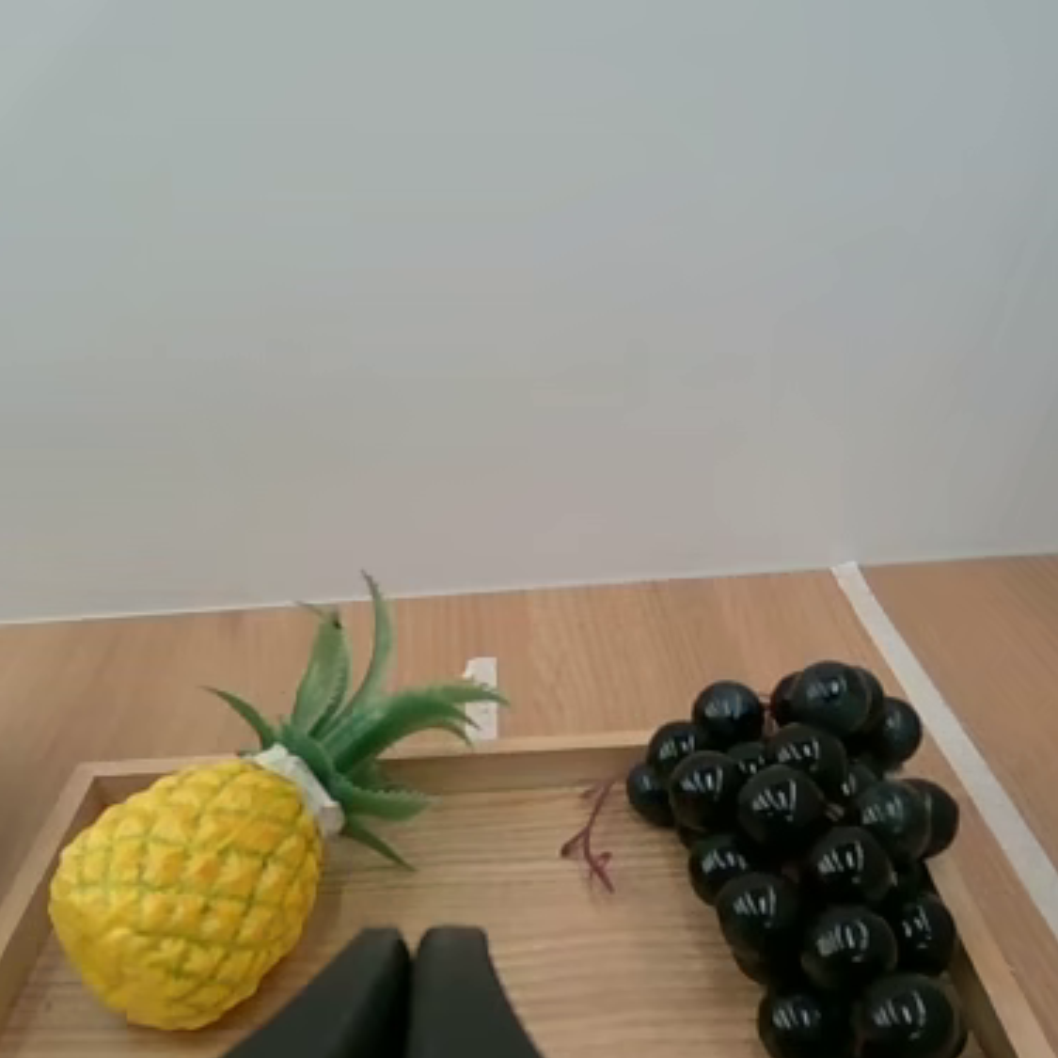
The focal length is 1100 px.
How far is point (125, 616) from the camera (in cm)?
49.5
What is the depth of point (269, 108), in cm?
38.5
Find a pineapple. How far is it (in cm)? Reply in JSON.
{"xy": [184, 887], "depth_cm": 24.9}
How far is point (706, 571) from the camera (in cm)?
49.5
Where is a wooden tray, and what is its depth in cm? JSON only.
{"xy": [630, 994], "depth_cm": 28.1}
